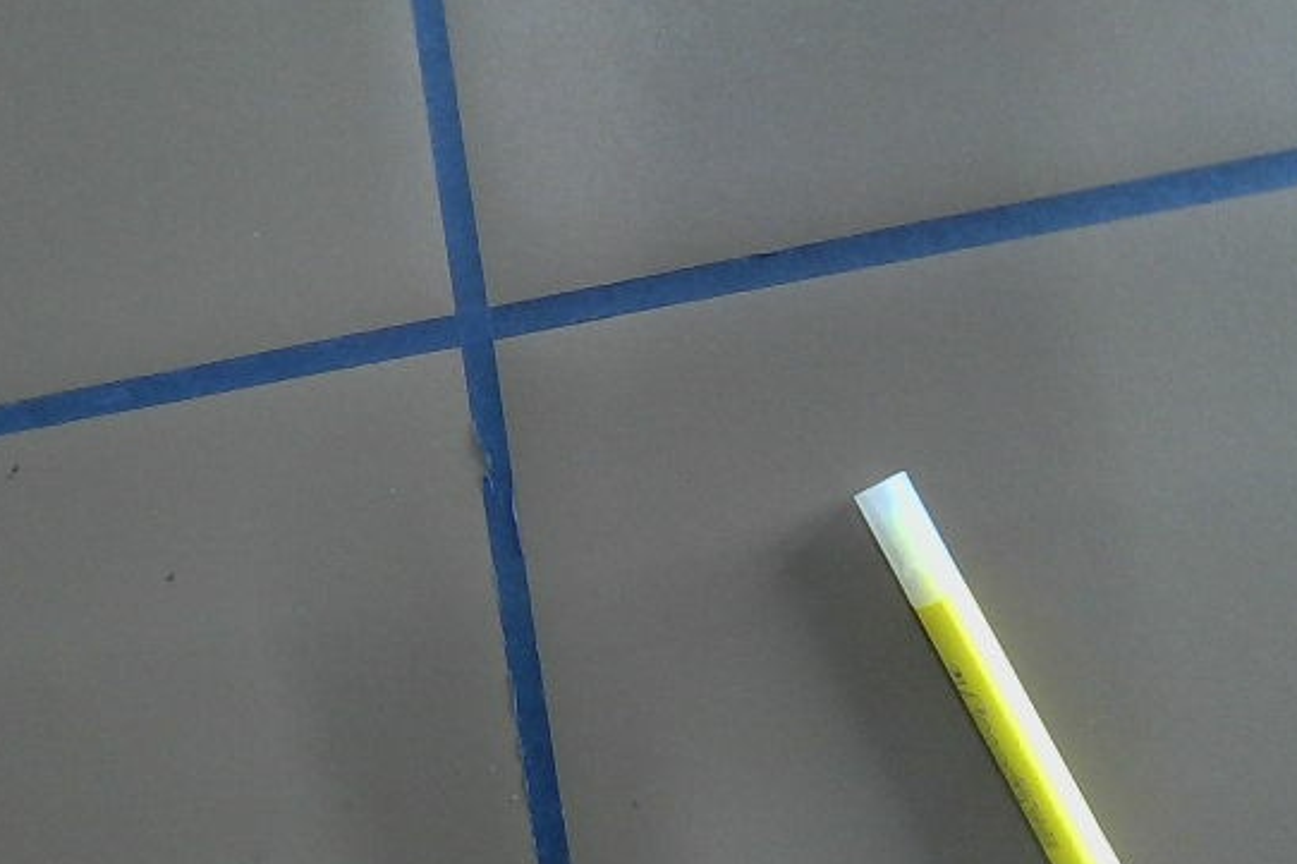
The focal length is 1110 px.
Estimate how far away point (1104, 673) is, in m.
0.30
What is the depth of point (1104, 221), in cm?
30.7
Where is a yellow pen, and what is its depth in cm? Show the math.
Location: (1054, 802)
Edge pixels: (972, 717), (1023, 690)
Apparent size = √((1023 - 972)² + (717 - 690)²) = 58 px
Physical size ≈ 1.5 cm
Depth = focal length · physical size / apparent size = 1110 · 1.5 / 58 = 28.7 cm
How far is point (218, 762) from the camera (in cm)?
34.6
